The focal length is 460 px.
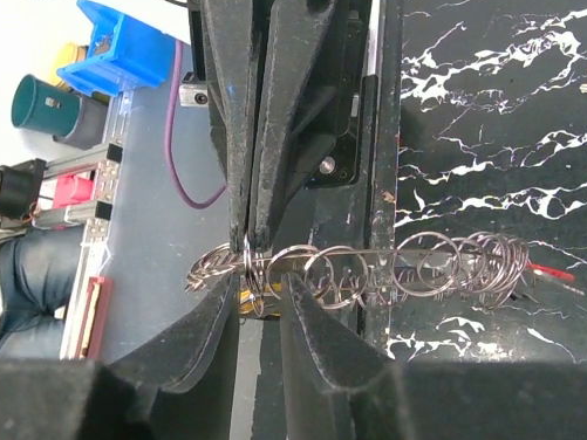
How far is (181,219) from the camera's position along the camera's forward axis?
0.672 meters

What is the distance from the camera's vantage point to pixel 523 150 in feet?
1.331

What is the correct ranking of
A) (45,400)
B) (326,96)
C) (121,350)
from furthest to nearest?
(121,350) → (326,96) → (45,400)

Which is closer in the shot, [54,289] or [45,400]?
[45,400]

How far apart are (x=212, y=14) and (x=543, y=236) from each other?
33.6cm

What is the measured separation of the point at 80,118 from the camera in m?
2.086

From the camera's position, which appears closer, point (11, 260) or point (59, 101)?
point (11, 260)

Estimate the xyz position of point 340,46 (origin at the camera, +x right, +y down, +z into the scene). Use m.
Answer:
(0.017, -0.064, 0.171)

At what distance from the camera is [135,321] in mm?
681

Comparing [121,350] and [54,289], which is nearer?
[121,350]

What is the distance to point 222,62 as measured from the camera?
0.145 m

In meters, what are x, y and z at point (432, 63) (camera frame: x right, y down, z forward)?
(0.142, -0.160, 0.479)

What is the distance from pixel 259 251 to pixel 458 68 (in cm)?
39.4

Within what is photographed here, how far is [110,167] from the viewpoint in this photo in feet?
2.702

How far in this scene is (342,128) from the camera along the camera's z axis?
0.657ft

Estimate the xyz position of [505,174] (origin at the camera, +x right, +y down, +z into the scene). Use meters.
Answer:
(0.184, -0.039, 0.409)

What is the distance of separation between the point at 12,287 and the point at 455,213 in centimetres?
92.9

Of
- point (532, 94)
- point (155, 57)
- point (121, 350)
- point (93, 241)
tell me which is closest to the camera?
point (532, 94)

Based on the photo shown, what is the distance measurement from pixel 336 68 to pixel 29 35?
8.002ft

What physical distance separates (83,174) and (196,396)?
0.930 m

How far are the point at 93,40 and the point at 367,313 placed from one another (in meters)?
0.765

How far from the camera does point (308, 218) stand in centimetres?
52.8

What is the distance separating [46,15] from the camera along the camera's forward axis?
213.6 cm
